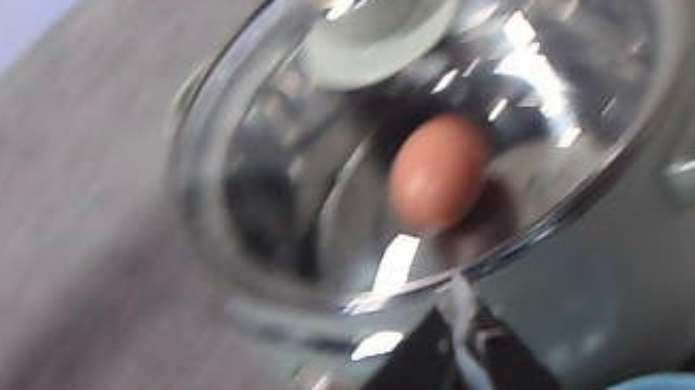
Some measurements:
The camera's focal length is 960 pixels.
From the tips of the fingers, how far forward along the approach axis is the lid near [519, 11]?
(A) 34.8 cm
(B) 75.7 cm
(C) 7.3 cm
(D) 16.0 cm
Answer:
(A)
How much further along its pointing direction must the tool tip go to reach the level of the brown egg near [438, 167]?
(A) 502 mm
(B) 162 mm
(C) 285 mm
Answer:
(C)
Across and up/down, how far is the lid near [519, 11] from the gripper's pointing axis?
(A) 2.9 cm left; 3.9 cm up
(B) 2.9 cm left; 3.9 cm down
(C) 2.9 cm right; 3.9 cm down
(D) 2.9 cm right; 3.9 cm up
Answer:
(C)
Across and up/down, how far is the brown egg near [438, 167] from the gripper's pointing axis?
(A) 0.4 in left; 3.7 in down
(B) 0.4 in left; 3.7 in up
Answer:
(A)
